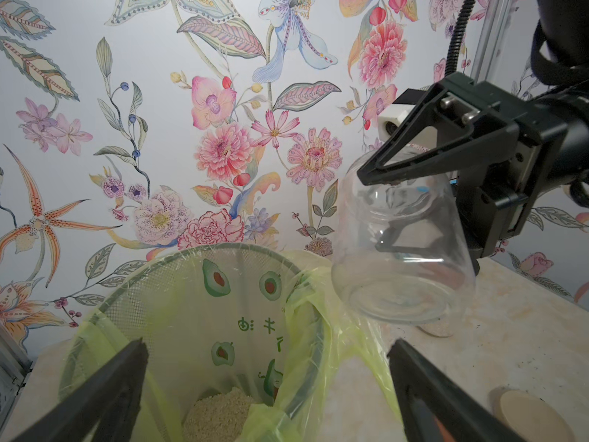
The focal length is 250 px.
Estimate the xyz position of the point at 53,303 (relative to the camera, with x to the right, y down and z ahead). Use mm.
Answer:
(-500, 160, 466)

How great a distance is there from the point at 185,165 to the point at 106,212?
173mm

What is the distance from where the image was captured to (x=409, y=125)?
0.565 feet

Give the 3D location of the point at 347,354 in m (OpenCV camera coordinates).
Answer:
(0.047, 0.113, 0.233)

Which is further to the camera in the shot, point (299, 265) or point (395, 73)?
point (395, 73)

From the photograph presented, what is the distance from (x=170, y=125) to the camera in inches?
17.16

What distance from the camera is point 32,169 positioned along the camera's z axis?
0.369 metres

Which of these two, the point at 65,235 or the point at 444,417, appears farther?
the point at 65,235

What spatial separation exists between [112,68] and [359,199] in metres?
0.447

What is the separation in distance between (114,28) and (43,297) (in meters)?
0.493

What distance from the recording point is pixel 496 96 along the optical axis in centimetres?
15.4

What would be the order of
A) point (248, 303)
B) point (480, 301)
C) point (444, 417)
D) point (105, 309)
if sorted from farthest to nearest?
point (480, 301), point (248, 303), point (105, 309), point (444, 417)

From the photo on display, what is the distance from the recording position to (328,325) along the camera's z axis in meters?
0.230

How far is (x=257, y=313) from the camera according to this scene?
0.345m

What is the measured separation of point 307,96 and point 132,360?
548mm

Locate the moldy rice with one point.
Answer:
(217, 413)

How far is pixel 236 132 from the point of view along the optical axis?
49.5 cm

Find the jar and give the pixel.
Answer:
[402,263]

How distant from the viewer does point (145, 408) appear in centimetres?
27.6
